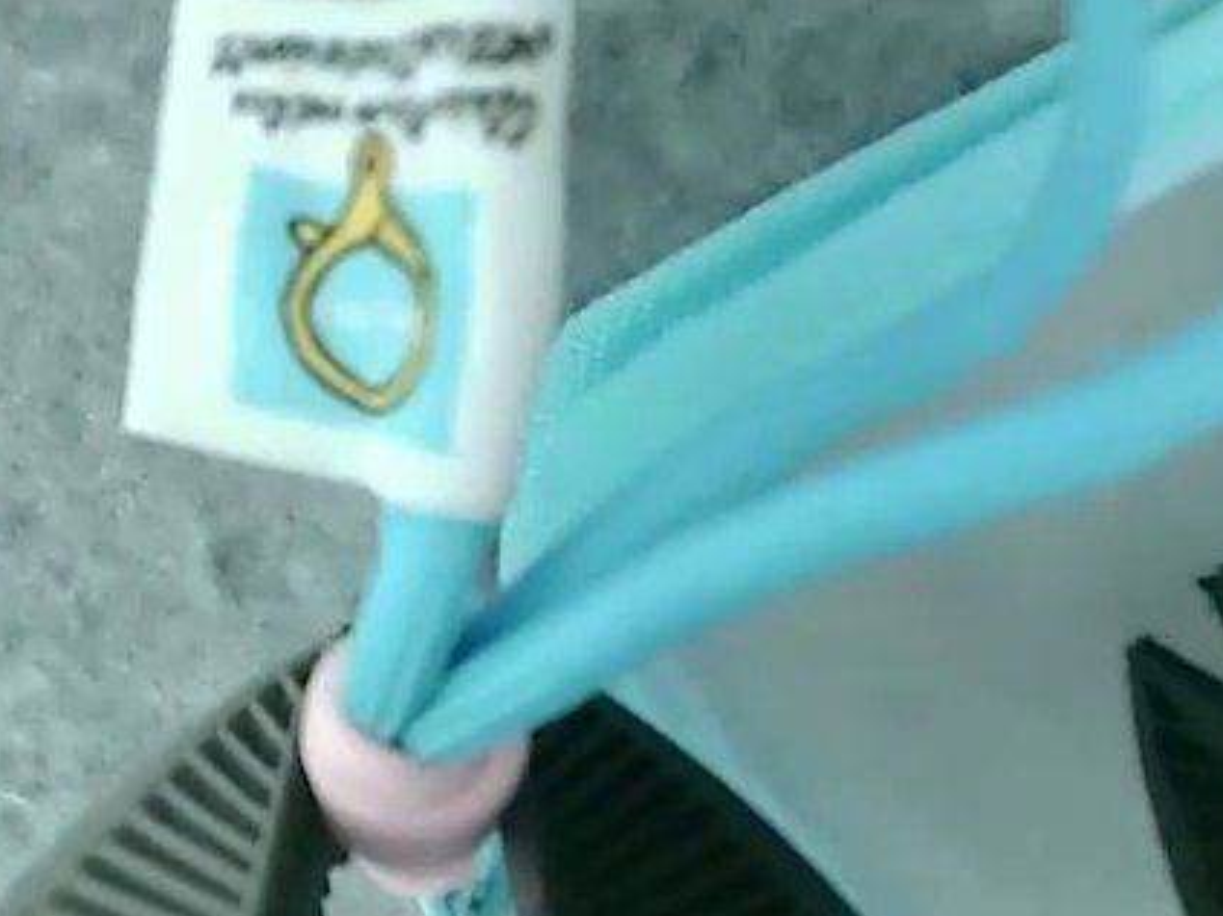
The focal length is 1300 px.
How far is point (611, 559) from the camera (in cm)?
10.2
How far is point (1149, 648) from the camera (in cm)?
13.7
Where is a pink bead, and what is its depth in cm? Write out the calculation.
Pixel: (412, 819)
Endpoints: (300, 730), (491, 834)
Apparent size = √((491 − 300)² + (834 − 730)²) = 217 px
True size ≈ 1.8 cm
Distance = focal length × true size / apparent size = 1300 × 1.8 / 217 = 10.8 cm
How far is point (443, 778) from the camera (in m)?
0.10
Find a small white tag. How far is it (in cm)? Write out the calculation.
Pixel: (348, 310)
Endpoints: (151, 198), (561, 252)
Apparent size = √((561 − 151)² + (252 − 198)²) = 414 px
True size ≈ 2.8 cm
Distance = focal length × true size / apparent size = 1300 × 2.8 / 414 = 8.8 cm
